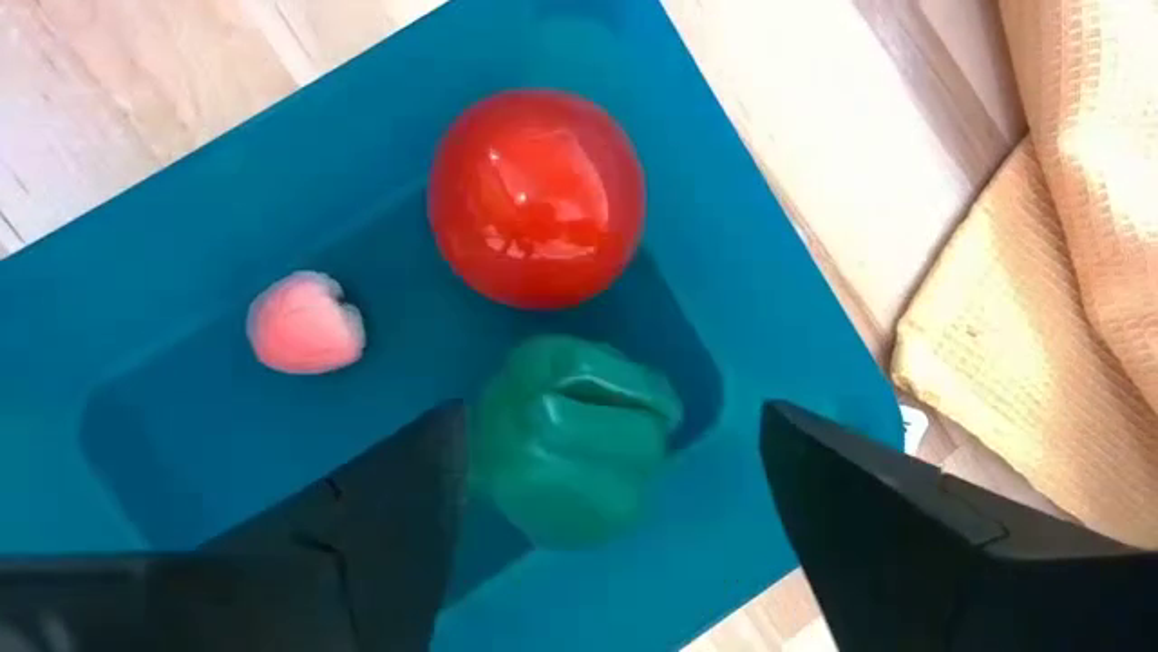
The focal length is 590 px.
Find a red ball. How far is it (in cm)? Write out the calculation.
Pixel: (536, 196)
Opposite edges: (535, 91), (535, 308)
Apparent span = 308 - 91 = 217 px
Physical span: about 5.0 cm
Depth = focal length * physical span / apparent span = 590 * 5.0 / 217 = 13.6 cm
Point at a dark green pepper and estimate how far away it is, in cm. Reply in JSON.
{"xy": [578, 435], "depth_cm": 12.8}
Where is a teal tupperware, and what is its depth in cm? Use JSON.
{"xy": [163, 272], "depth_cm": 16.4}
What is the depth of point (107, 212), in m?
0.162
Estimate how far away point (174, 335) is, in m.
0.164
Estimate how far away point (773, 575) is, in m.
0.183
